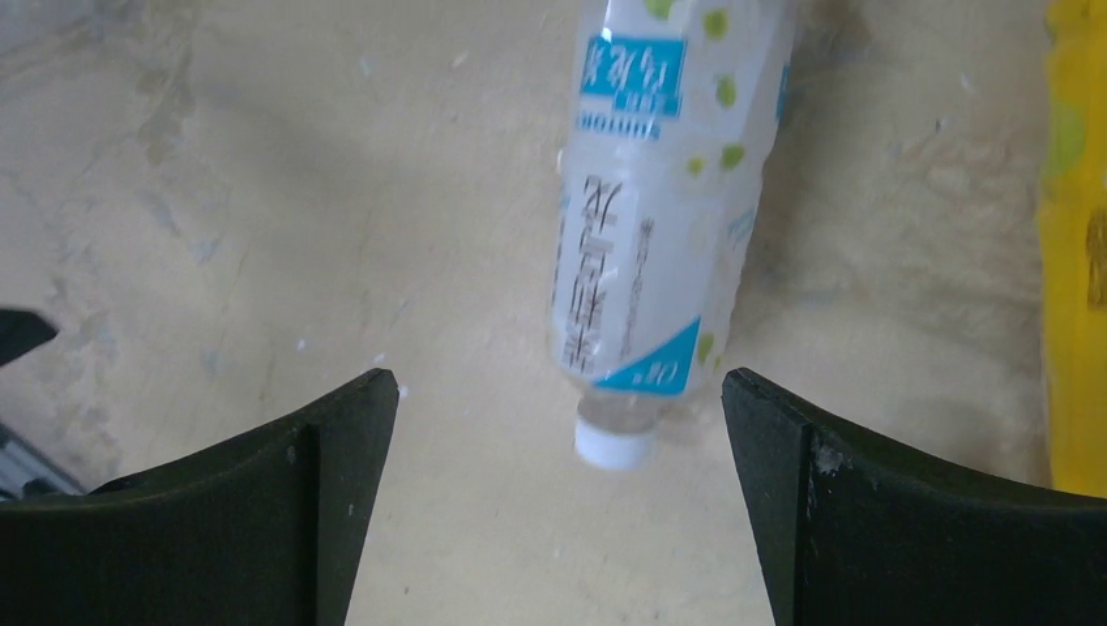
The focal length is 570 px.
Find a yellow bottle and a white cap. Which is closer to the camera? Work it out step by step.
Yellow bottle: at (1073, 176), depth ≈ 13.1 cm
White cap: at (612, 450), depth ≈ 20.4 cm
Depths: 13.1 < 20.4
Closer to the camera: yellow bottle
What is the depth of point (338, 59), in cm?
26.0
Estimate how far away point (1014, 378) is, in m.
0.183
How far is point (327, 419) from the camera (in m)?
0.107
